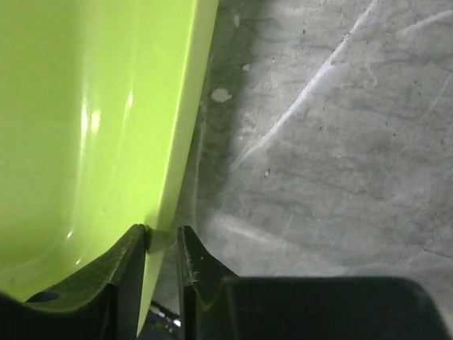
(1) In the left-right direction, how far is the green basin at (15, 104) from the fingers?
Solution: left by 72 millimetres
(2) How far ahead of the fingertips is the green basin at (15, 104), measured along the gripper's pointing direction?
Solution: about 56 millimetres
